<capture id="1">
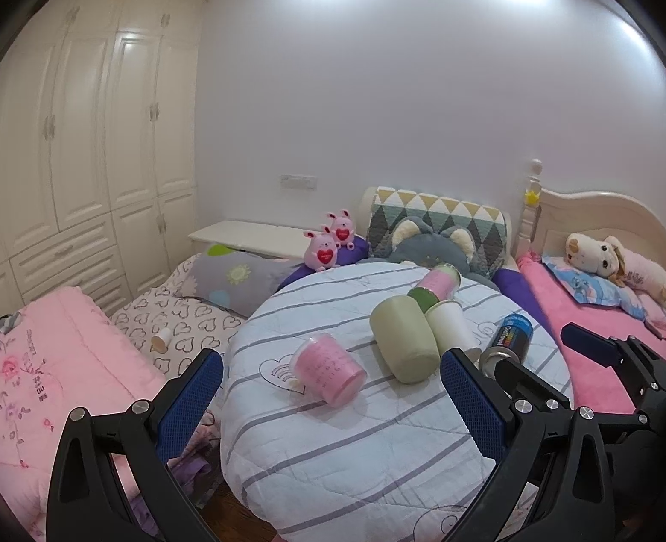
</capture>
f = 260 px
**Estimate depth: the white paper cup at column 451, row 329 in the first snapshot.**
approximately 32.0 cm

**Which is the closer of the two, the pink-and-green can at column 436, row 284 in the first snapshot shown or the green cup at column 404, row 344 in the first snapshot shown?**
the green cup

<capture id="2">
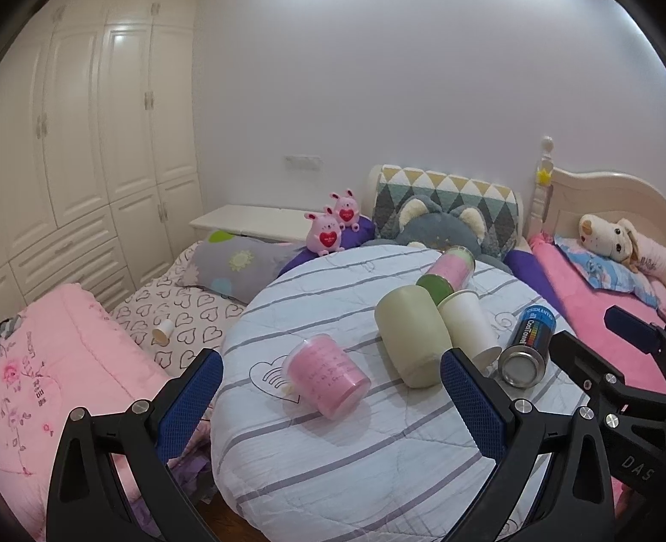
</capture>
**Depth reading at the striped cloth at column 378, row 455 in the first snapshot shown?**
approximately 20.9 cm

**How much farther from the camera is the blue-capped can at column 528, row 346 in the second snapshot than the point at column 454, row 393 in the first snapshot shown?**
13.1 cm

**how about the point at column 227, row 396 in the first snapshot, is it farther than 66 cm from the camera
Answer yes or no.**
no

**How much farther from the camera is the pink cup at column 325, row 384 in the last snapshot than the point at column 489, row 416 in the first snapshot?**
14.8 cm

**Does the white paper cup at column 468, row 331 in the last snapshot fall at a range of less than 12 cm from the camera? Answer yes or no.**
no

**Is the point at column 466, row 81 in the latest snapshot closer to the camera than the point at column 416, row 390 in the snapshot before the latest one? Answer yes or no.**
no

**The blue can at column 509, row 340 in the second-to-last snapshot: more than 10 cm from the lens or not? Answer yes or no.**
yes

